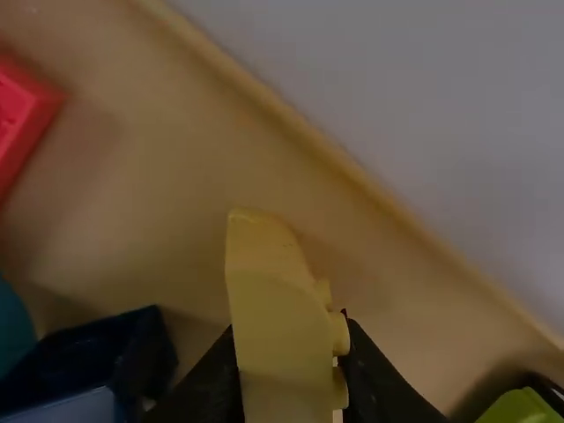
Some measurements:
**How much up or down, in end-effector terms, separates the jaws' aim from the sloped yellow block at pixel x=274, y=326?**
Up 0.8 inches.

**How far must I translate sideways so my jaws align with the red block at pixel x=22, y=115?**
Left 2.0 inches.

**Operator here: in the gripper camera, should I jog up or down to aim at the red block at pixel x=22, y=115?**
Up.

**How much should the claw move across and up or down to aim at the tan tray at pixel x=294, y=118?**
Right 0.0 inches, up 2.3 inches.

